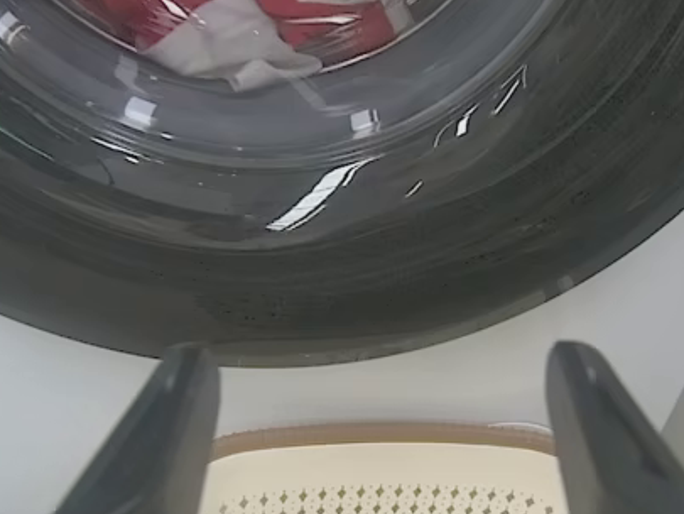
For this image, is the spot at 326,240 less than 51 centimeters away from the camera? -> yes
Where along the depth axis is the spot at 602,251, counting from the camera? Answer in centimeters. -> 37.6
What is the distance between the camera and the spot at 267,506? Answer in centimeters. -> 52.6
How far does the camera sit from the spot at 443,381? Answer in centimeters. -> 50.9
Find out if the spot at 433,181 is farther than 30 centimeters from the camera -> yes
